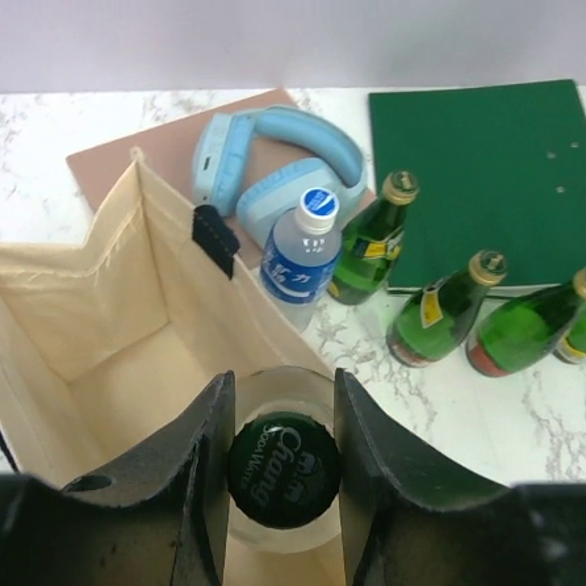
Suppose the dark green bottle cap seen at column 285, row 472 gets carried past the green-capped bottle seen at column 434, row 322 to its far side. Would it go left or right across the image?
right

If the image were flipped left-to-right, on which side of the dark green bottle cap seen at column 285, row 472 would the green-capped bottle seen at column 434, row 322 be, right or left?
left

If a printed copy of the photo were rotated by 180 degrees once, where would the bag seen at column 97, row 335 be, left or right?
right

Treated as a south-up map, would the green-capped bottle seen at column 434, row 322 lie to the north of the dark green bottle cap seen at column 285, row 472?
no

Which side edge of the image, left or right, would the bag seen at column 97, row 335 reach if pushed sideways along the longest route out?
right

